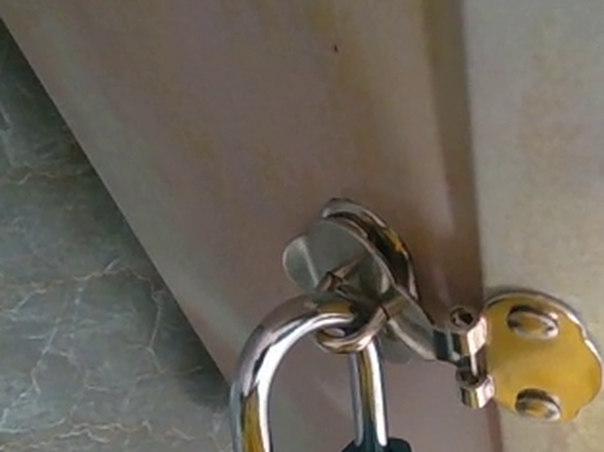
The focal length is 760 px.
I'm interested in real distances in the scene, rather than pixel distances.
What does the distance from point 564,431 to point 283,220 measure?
0.137 ft

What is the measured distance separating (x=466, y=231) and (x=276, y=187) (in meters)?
0.027

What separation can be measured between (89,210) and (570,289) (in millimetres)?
99

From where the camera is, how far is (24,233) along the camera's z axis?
133 mm

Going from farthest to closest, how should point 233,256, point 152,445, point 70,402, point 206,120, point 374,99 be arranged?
point 152,445 > point 70,402 > point 233,256 > point 206,120 > point 374,99

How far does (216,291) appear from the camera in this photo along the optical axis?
0.130 meters

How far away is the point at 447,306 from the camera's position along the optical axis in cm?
8.1

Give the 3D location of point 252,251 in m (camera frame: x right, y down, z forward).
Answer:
(-0.007, 0.004, 0.106)

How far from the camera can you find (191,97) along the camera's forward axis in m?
0.087

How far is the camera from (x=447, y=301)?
0.080 metres

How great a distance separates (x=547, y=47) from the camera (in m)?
0.052

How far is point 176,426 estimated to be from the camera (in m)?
0.182

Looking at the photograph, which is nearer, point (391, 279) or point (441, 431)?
point (391, 279)

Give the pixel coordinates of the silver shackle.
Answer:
(256, 412)

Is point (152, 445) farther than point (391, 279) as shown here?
Yes

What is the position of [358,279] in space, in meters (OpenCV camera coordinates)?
(0.006, 0.006, 0.082)

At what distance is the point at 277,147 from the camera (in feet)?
0.273

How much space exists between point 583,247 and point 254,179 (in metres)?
0.042
